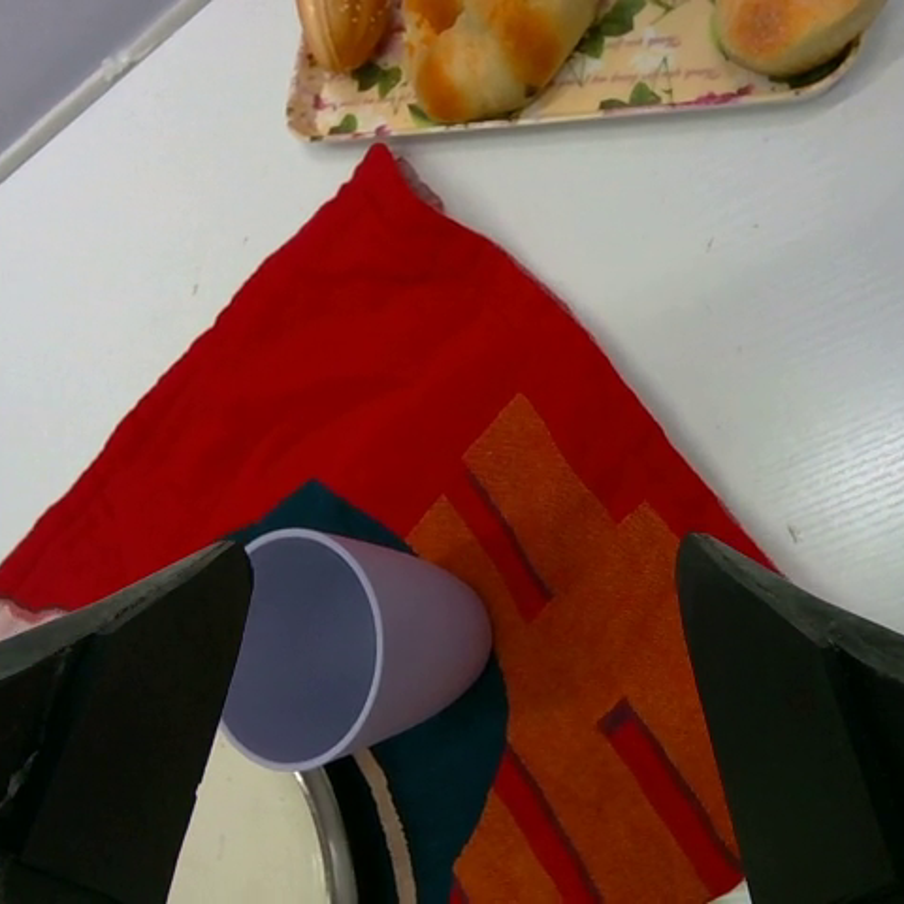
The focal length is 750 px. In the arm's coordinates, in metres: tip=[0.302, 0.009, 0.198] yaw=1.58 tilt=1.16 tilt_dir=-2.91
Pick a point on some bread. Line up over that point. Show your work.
Bread: pixel (778, 38)
Spot straight below the gripper: (664, 591)
Error right in the image ≈ 0.065 m
Error up in the image ≈ 0.203 m
Image right, in the arm's axes = (cos(yaw), sin(yaw)) = (cos(1.58), sin(1.58)) = (-0.009, 1.000)
Image up, in the arm's axes = (-sin(yaw), cos(yaw)) = (-1.000, -0.009)
Move = error right · image right + error up · image up = 0.065 · (-0.009, 1.000) + 0.203 · (-1.000, -0.009) = (-0.204, 0.063) m
New position = tip + move = (0.302, 0.009) + (-0.204, 0.063) = (0.098, 0.072) m
Distance to move = √((-0.204)² + 0.063²) = 0.214 m
Lined up before the move (within 0.02 m)? 0.214 ≥ 0.02, so no
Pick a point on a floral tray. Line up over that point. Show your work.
Floral tray: pixel (648, 57)
Spot straight below the gripper: (664, 591)
Error right in the image ≈ 0.010 m, after correcting for the viewing angle (in raw pixels, the point is left of the landing spot)
Error up in the image ≈ 0.239 m
Image right, in the arm's axes = (cos(yaw), sin(yaw)) = (cos(1.58), sin(1.58)) = (-0.009, 1.000)
Image up, in the arm's axes = (-sin(yaw), cos(yaw)) = (-1.000, -0.009)
Move = error right · image right + error up · image up = 0.010 · (-0.009, 1.000) + 0.239 · (-1.000, -0.009) = (-0.239, 0.008) m
New position = tip + move = (0.302, 0.009) + (-0.239, 0.008) = (0.063, 0.017) m
Distance to move = √((-0.239)² + 0.008²) = 0.239 m
Lined up before the move (within 0.02 m)? 0.239 ≥ 0.02, so no
